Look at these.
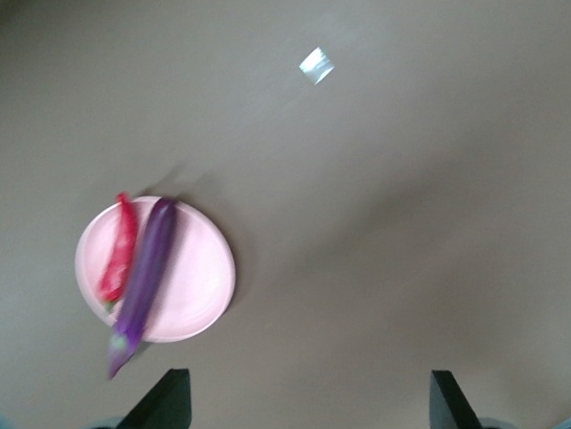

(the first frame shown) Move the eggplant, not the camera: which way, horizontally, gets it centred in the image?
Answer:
Right
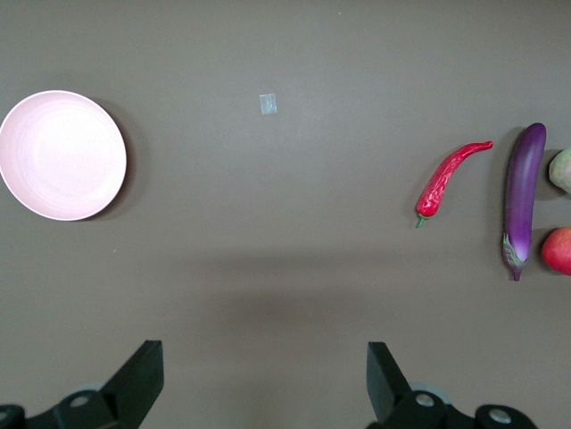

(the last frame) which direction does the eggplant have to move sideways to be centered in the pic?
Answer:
Left
